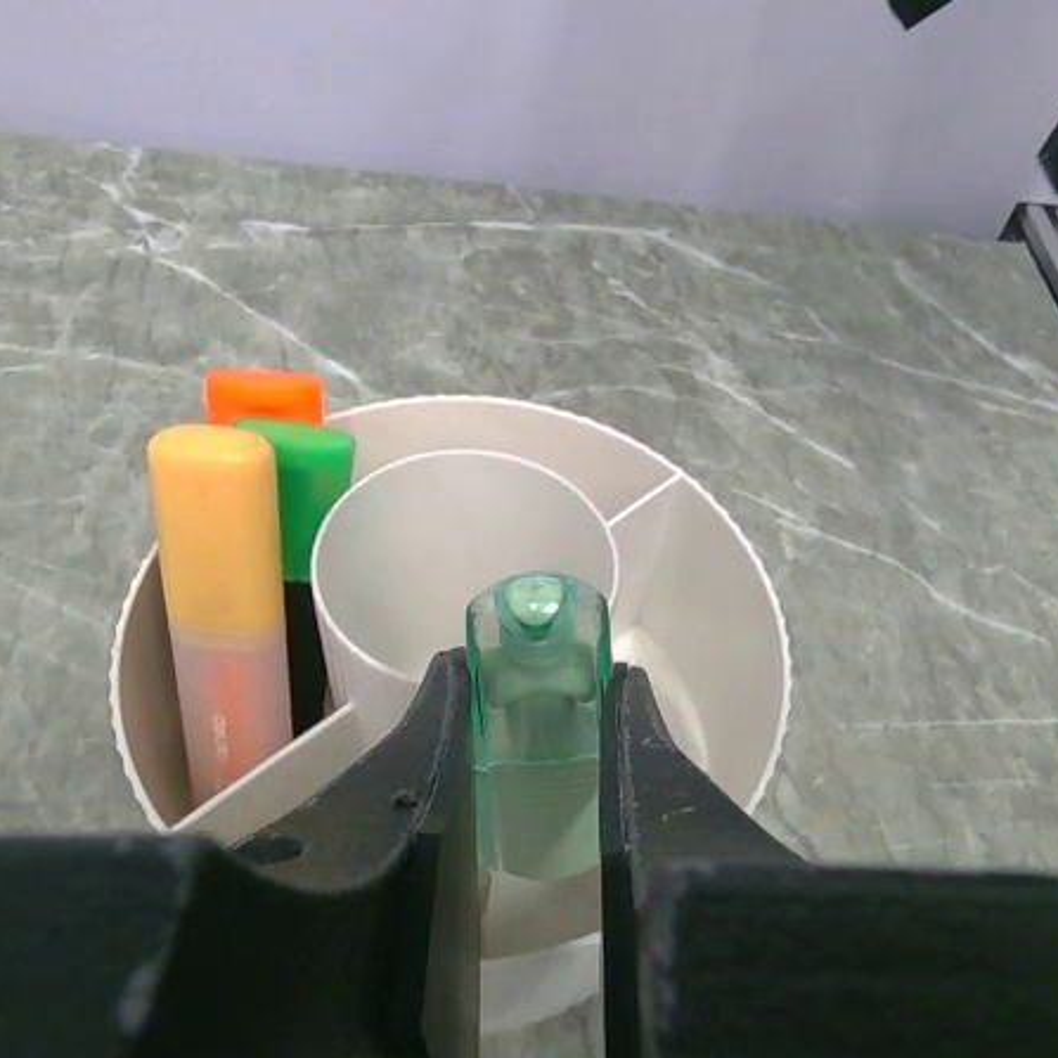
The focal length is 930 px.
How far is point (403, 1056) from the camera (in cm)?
6.6
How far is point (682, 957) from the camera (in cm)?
3.4
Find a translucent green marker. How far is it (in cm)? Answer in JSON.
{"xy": [536, 633], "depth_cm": 12.8}
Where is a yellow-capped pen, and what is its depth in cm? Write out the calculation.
Pixel: (209, 472)
Opposite edges: (168, 616), (283, 603)
Span in pixels = √((283 − 168)² + (616 − 603)²) = 116 px
Actual span ≈ 2.3 cm
Distance = focal length × actual span ÷ span in pixels = 930 × 2.3 ÷ 116 = 18.4 cm
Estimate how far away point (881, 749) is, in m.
0.313
